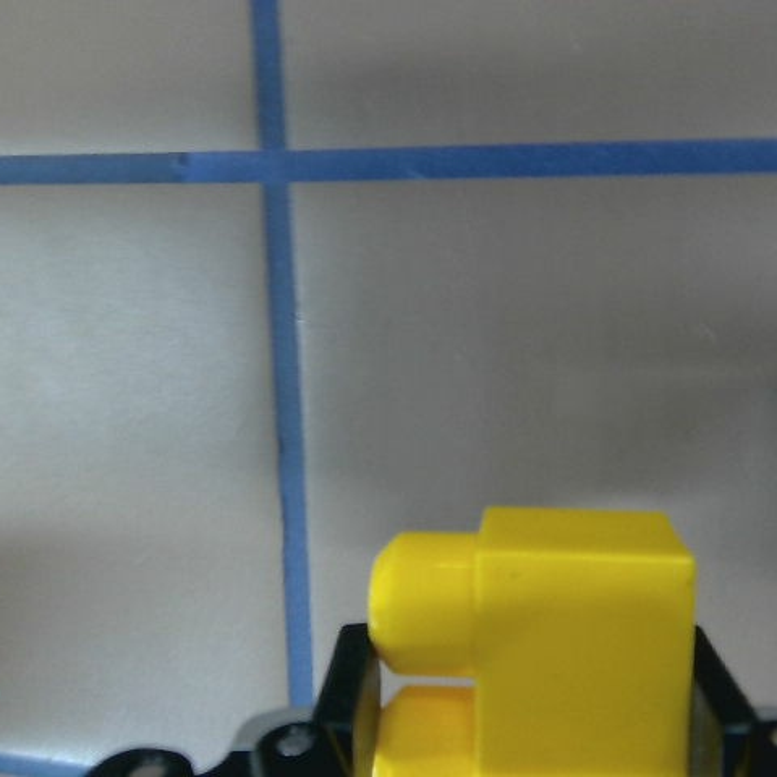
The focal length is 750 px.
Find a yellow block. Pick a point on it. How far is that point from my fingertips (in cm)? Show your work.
Where the fingertips would meet: pixel (528, 660), depth ≈ 16.0 cm
Yellow block: pixel (560, 607), depth ≈ 12.7 cm
Forward = object depth − fingertip depth = 12.7 − 16.0 = -3.3 cm
Right of the fingertips ≈ 0.3 cm
Down from the fingertips ≈ -2.1 cm
Straight-line distance = √(forward² + right² + down²) = √((-3.3)² + 0.3² + (-2.1)²) = 3.9 cm
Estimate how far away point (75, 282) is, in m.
0.266
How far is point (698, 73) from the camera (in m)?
0.220
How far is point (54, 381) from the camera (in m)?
0.274
